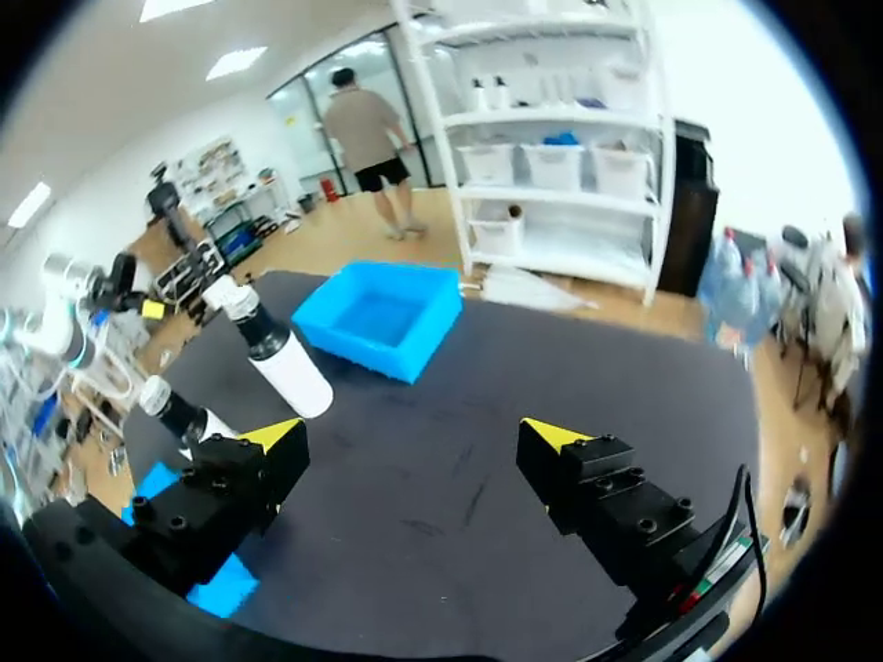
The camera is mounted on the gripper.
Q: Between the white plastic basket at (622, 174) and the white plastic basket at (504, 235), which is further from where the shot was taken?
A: white plastic basket at (504, 235)
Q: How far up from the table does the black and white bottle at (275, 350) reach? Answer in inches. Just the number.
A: 7.8
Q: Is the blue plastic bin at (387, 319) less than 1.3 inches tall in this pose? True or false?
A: false
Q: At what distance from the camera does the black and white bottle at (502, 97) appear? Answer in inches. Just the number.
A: 41.7
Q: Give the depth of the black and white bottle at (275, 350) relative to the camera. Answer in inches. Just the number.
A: 11.6
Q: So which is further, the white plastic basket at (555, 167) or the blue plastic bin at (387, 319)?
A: white plastic basket
